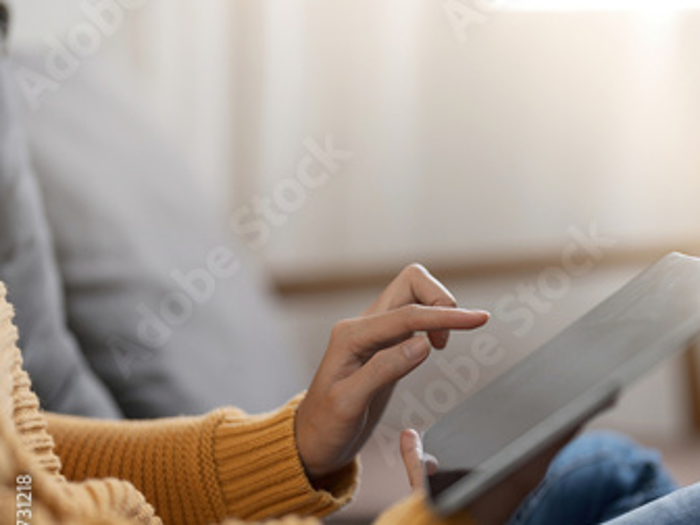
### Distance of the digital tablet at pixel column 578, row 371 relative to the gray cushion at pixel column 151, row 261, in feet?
Approximately 2.4 feet.

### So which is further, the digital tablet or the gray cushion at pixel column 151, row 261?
The gray cushion.

